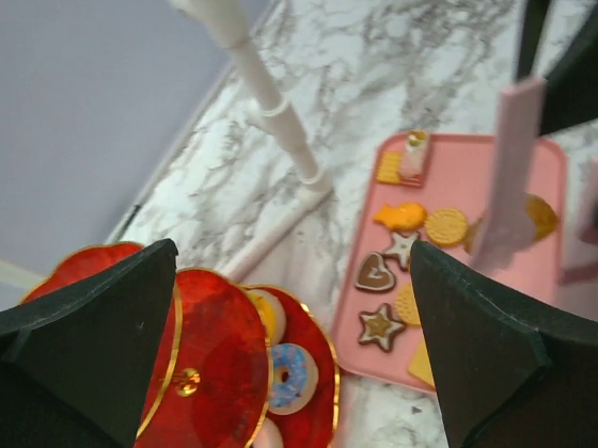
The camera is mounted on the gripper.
**Question:** How far forward along the gripper's pointing direction does the pink tray @ <460, 164> sit relative to the gripper's fingertips in centimeters? Digits only.
**Answer:** 28.2

**Question:** Looking at the image, is the pink tray @ <460, 164> situated on the gripper's left or right?
**Answer:** right

